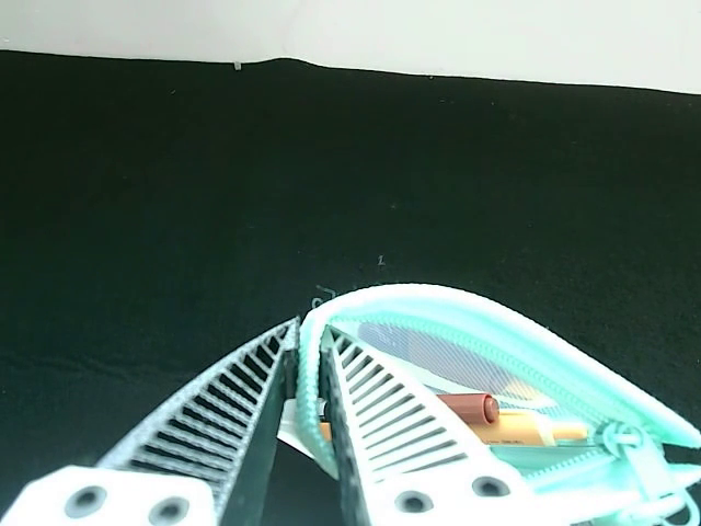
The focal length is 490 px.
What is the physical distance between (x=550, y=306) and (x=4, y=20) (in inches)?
18.36

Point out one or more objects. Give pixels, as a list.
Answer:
- pens [471,409]

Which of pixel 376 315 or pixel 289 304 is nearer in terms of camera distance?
pixel 376 315

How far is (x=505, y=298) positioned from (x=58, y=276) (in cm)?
27.6

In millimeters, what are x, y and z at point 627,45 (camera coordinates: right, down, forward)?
(210, -168, 375)

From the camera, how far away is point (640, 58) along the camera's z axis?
371mm

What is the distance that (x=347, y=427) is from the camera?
0.312ft

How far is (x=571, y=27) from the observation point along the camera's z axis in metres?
0.382

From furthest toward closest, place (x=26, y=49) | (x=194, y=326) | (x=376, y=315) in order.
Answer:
(x=26, y=49)
(x=194, y=326)
(x=376, y=315)

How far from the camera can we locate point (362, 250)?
0.312m

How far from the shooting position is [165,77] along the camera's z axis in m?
0.364

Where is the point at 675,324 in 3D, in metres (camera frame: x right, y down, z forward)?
(0.188, 0.033, 0.287)

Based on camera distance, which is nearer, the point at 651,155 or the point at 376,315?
the point at 376,315

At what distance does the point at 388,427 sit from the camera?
93mm

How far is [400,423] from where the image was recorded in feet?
0.306

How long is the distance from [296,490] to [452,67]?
307mm

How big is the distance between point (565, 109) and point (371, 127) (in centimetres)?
13.4

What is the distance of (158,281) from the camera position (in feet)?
1.013
